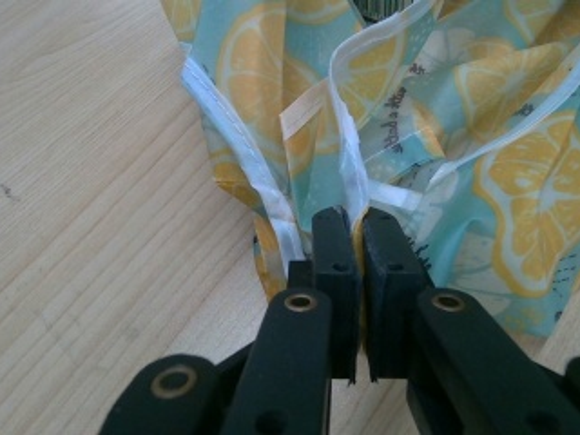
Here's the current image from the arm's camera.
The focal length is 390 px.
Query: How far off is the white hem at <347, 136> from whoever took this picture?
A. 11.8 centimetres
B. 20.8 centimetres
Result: A
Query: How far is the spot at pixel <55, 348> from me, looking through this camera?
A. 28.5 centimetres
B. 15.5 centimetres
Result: B
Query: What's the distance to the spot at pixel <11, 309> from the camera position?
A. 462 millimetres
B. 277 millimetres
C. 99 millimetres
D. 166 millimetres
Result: D
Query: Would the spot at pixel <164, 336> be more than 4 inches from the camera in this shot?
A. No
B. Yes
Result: B
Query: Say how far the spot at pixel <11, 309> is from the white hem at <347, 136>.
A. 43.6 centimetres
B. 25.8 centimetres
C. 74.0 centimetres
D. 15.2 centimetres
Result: D
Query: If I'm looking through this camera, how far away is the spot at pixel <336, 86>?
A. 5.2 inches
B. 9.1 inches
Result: A
